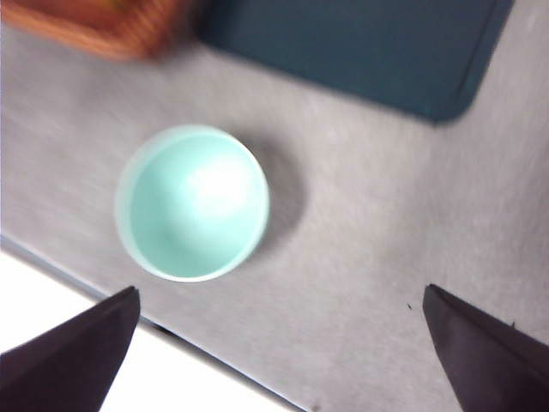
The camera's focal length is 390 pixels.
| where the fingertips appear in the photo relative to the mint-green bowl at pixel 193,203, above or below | below |
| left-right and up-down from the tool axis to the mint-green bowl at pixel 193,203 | left by 0.079 meters; down by 0.052 meters |
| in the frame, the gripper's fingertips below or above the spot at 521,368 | above |
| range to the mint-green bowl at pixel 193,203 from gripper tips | 0.239 meters |
